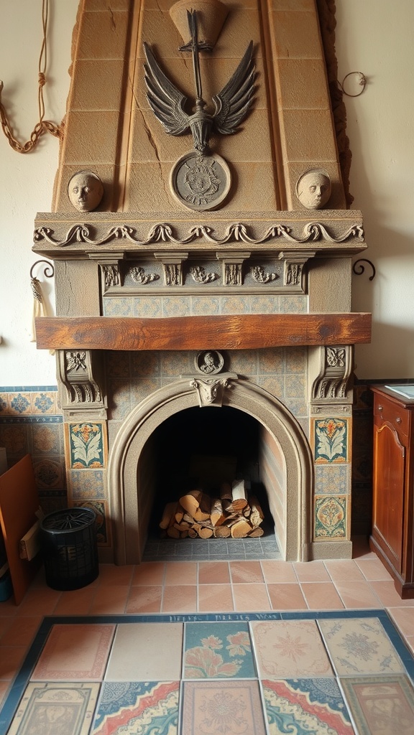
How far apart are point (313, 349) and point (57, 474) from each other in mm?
1744

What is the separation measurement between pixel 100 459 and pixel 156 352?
710mm

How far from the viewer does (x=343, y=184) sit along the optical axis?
2.68 m

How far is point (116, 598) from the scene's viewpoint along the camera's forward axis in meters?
2.41

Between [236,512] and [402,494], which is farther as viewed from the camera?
[236,512]

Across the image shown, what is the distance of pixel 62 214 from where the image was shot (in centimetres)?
235

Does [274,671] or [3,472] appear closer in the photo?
[274,671]

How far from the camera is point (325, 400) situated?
2617 mm

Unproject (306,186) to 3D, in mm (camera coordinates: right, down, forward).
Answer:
(531, -969, 2412)

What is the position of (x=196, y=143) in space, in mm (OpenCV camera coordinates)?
(-56, -1207, 2438)

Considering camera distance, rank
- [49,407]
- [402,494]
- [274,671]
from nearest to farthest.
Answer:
[274,671] → [402,494] → [49,407]

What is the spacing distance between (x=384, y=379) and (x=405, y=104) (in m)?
1.68

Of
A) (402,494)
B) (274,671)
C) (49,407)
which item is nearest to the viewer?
(274,671)

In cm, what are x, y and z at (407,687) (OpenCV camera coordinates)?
(81, 129, 183)

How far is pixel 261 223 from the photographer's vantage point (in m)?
2.37

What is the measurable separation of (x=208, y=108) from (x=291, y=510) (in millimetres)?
2342

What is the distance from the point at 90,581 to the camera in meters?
2.55

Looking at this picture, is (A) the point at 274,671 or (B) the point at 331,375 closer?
(A) the point at 274,671

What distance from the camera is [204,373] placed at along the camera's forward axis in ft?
8.52

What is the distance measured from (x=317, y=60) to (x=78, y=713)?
11.0 ft

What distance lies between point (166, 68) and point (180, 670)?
302 centimetres

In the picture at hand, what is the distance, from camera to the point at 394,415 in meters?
2.42

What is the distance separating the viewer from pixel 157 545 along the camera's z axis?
9.59 ft
